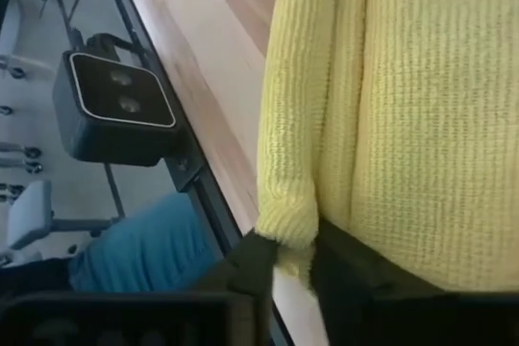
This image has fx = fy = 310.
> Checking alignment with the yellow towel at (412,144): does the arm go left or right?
right
